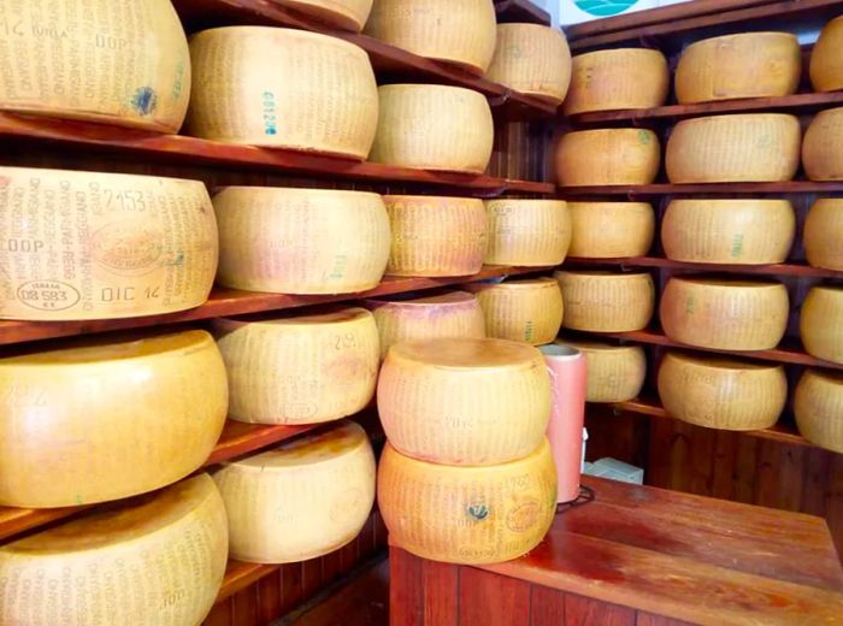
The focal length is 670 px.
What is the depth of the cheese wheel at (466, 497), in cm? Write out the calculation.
Edge pixels: (377, 503), (557, 503)
Physical size: about 39.5 cm
Apparent size = 557 - 377 = 180 px
Distance = focal length * physical size / apparent size = 670 * 39.5 / 180 = 147.0 cm
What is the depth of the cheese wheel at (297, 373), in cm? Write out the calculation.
Edge pixels: (217, 344), (380, 344)
Physical size: about 35.4 cm
Apparent size = 380 - 217 = 163 px
Distance = focal length * physical size / apparent size = 670 * 35.4 / 163 = 145.5 cm
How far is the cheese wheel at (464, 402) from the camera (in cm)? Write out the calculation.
Edge pixels: (376, 401), (551, 401)
Physical size: about 37.6 cm
Apparent size = 551 - 376 = 175 px
Distance = focal length * physical size / apparent size = 670 * 37.6 / 175 = 144.0 cm
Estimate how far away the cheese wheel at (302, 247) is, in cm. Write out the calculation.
Edge pixels: (218, 237), (391, 245)
Physical size: about 36.8 cm
Apparent size = sqrt((391 - 218)^2 + (245 - 237)^2) = 173 px
Distance = focal length * physical size / apparent size = 670 * 36.8 / 173 = 142.5 cm
